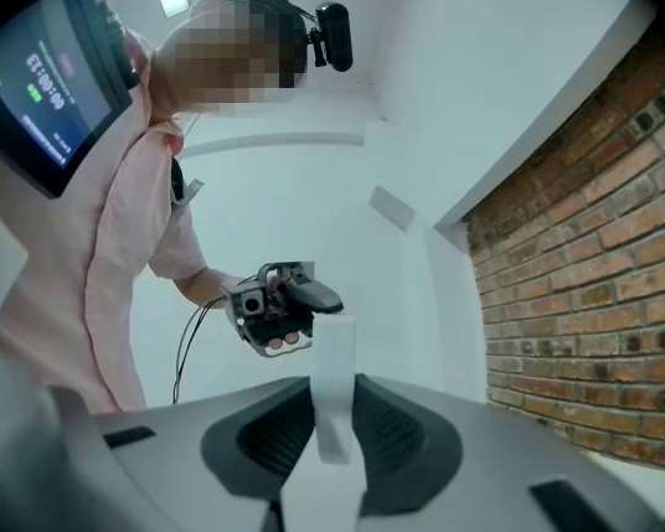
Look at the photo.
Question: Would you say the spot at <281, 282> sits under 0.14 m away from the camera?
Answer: No

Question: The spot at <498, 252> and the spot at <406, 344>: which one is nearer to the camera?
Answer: The spot at <498, 252>

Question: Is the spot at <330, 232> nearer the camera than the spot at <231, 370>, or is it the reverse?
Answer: The spot at <231, 370>

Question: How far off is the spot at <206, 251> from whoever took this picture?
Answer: 0.802 m

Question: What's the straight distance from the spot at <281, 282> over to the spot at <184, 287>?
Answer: 0.316 m

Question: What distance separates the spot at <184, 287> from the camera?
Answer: 0.382 m

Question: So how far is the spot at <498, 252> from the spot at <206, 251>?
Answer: 1.212 m

